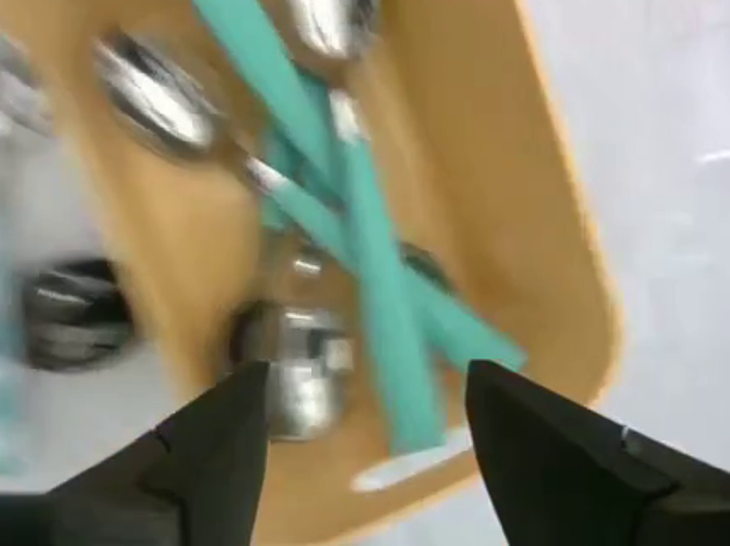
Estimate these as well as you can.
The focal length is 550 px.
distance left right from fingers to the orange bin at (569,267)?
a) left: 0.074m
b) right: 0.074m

b

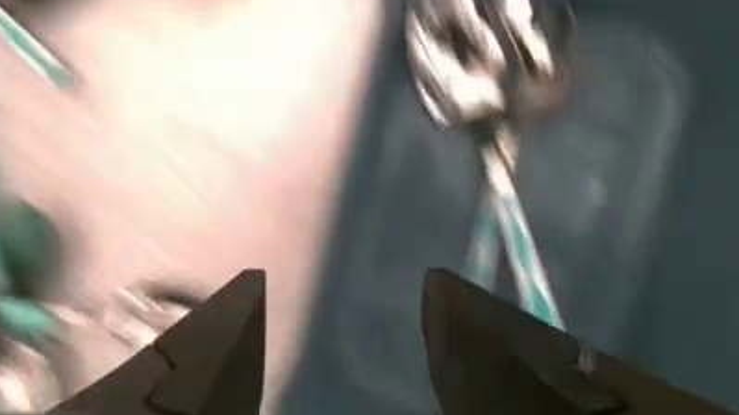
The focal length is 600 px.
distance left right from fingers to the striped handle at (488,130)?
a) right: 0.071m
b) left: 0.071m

a

